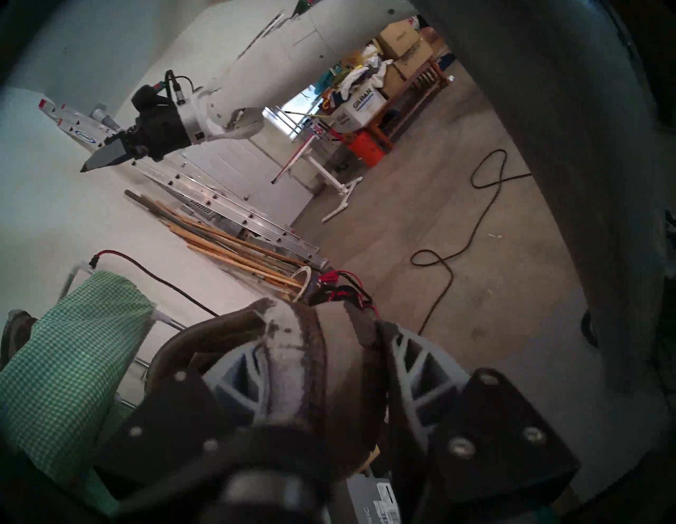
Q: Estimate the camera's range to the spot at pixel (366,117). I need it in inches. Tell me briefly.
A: Estimated at 103.0 inches.
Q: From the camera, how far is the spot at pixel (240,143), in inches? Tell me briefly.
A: 144.7 inches or so.
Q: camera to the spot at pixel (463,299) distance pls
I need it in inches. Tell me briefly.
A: Around 39.8 inches.
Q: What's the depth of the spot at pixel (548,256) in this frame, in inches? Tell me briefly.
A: 32.4 inches from the camera.
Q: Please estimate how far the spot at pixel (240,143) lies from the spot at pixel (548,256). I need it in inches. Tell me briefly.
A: Straight line: 157.1 inches.
